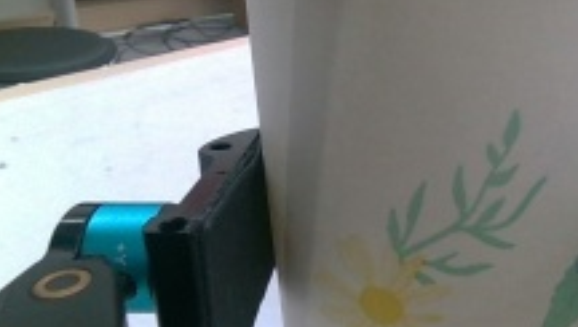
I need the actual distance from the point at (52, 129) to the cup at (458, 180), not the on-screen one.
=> Roughly 0.373 m
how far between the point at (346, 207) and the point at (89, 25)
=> Roughly 2.815 m
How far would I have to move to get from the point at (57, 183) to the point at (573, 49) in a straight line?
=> Roughly 0.321 m
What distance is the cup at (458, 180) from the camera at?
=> Roughly 0.065 m
